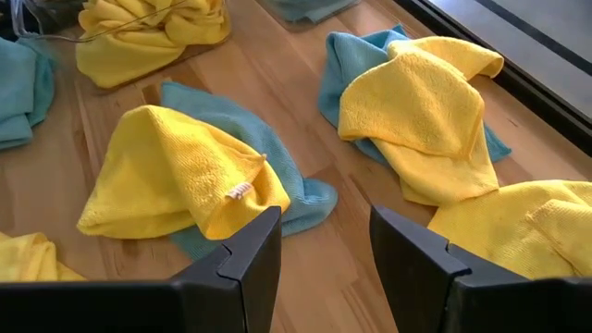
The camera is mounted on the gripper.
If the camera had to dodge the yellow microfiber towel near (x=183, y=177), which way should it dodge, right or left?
right
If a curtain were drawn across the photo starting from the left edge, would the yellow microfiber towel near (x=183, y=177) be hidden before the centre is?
yes
